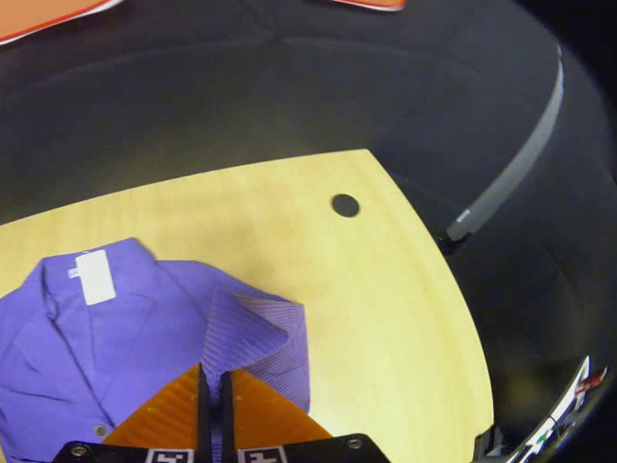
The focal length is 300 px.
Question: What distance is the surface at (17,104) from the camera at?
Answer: About 6.7 in

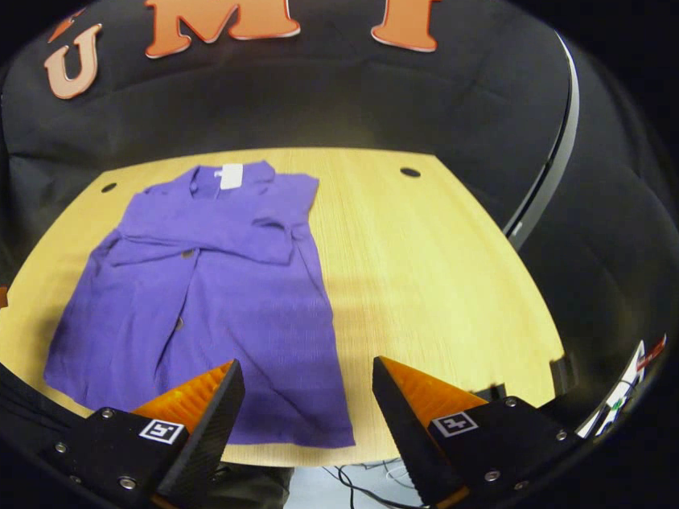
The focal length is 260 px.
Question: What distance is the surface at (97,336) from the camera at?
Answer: About 8.2 in

